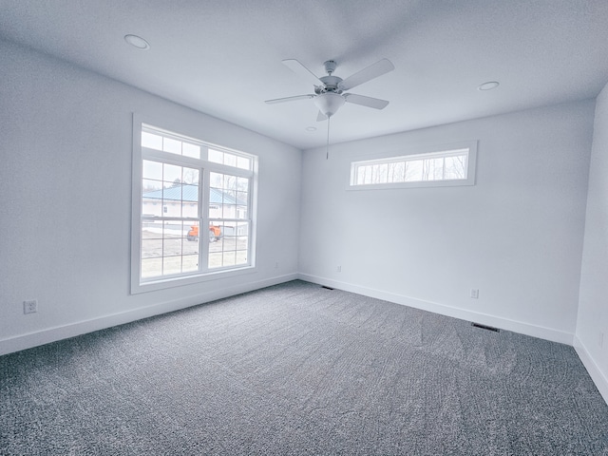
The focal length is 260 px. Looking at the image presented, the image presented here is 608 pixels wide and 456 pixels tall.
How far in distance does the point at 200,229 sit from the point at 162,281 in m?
0.86

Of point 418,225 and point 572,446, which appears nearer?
point 572,446

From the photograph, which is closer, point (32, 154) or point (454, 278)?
point (32, 154)

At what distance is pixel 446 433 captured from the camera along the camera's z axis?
157 centimetres

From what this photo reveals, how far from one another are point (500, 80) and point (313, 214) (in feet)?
10.9

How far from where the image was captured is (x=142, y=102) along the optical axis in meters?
2.94

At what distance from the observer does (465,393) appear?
6.38ft

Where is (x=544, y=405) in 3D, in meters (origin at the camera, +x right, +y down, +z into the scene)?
(1.74, 1.28, 1.85)

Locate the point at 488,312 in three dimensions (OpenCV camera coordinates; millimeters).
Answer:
(2361, 1075, 3270)

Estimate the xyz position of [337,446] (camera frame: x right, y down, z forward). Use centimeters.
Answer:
(19, 124, 145)

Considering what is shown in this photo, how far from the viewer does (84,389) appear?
6.03ft

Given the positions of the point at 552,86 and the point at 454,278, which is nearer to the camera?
the point at 552,86

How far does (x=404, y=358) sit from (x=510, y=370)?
902mm

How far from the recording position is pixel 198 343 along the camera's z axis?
8.36 feet

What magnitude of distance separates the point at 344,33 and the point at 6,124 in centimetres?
286

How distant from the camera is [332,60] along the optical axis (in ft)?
7.18

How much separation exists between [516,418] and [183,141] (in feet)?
14.1

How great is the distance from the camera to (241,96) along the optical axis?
2.95m

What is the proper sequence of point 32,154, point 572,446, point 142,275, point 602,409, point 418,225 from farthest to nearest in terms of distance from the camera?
1. point 418,225
2. point 142,275
3. point 32,154
4. point 602,409
5. point 572,446

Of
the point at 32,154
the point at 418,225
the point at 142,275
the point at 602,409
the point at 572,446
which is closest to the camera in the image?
the point at 572,446

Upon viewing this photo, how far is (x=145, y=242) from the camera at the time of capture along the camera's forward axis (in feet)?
10.3

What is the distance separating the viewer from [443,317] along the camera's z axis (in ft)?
11.4

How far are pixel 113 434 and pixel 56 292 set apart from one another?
1712 millimetres
